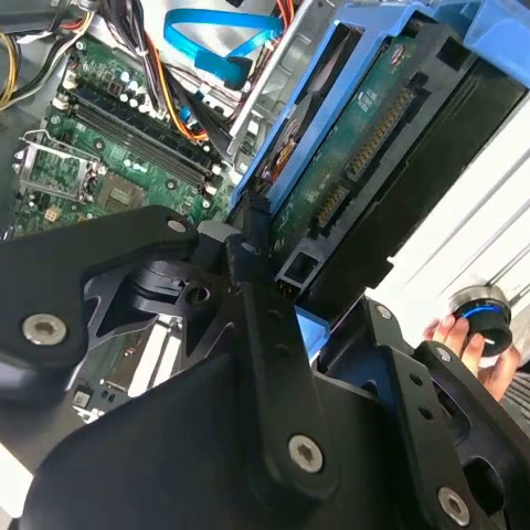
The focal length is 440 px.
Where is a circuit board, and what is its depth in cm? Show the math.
Position in the image: (359, 131)
Endpoints: (276, 262), (416, 44)
Size in pixels = √((416 − 276)² + (262 − 44)²) = 259 px
True size ≈ 6.5 cm
Depth = focal length × true size ÷ size in pixels = 440 × 6.5 ÷ 259 = 11.0 cm
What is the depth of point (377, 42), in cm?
11.9
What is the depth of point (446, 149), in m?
0.102
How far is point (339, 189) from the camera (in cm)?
11.1
